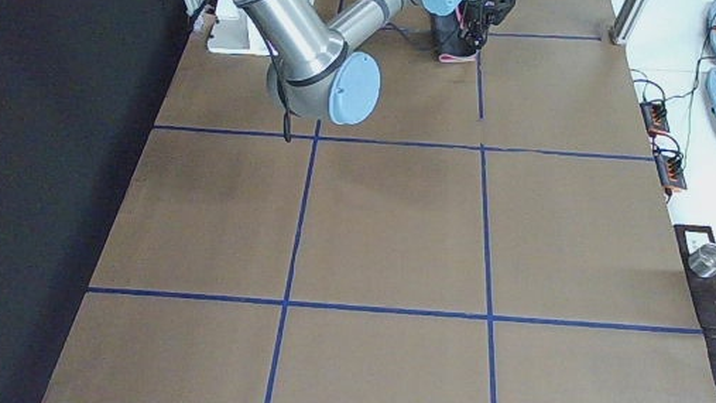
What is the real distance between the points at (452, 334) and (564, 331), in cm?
21.3
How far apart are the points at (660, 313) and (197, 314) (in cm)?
89.9
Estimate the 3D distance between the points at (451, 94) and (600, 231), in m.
0.489
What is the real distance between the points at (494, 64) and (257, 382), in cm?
95.8
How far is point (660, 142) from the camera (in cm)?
137.0
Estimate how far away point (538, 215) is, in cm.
114.0
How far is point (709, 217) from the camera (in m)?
1.255
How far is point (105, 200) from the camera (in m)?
1.258
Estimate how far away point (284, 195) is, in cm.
116.5
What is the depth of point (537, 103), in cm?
132.1
